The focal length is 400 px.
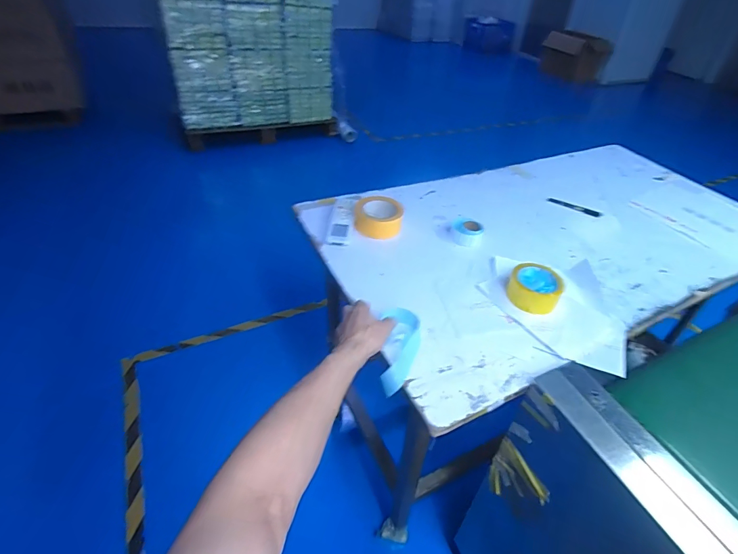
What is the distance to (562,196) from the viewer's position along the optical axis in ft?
3.536

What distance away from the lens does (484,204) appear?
1.037 metres

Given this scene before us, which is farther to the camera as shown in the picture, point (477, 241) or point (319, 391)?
point (477, 241)

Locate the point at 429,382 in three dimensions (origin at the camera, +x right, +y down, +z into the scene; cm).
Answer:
(9.4, 16.0, 61.8)

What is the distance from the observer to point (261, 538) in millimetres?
335

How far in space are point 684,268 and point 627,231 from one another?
6.26 inches

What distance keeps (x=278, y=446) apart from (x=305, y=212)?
0.645 metres

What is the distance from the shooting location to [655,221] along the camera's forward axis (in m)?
0.999

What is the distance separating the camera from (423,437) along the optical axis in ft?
2.662

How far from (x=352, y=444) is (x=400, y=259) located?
77.8cm

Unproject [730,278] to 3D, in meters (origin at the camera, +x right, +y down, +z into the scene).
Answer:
(0.790, 0.003, 0.823)

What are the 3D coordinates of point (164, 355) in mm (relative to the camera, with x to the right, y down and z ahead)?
(-744, 286, 1556)

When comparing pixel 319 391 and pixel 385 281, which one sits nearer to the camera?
pixel 319 391

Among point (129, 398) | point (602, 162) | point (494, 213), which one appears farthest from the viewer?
point (129, 398)

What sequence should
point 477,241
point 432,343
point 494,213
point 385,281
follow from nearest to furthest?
point 432,343
point 385,281
point 477,241
point 494,213

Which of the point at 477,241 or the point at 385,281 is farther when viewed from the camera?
the point at 477,241

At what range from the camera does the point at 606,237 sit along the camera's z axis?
0.939 metres

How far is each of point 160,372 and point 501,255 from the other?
1.280 meters

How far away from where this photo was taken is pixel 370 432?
1.175 metres

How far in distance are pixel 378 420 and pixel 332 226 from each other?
0.602m

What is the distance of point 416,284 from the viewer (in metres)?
0.786

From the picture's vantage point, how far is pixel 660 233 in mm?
948

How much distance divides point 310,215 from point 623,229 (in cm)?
77.7
